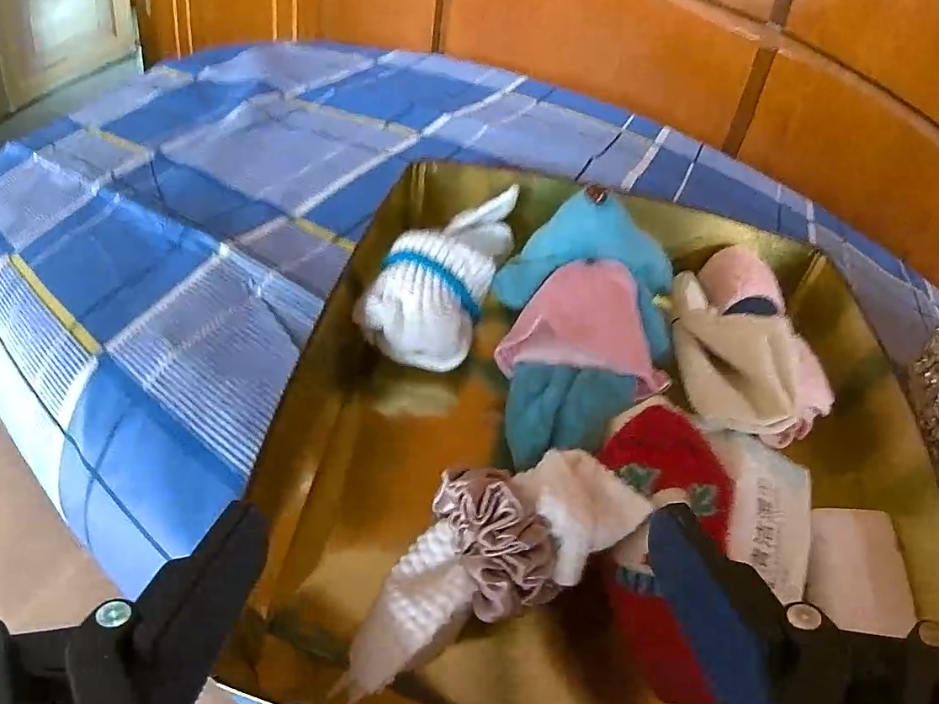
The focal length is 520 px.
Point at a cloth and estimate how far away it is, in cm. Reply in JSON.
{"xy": [421, 309], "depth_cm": 21.4}
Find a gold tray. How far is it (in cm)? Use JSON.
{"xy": [360, 442], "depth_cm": 21.3}
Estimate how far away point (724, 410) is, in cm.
18.9
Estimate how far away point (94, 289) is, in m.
0.254
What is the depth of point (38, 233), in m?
0.288
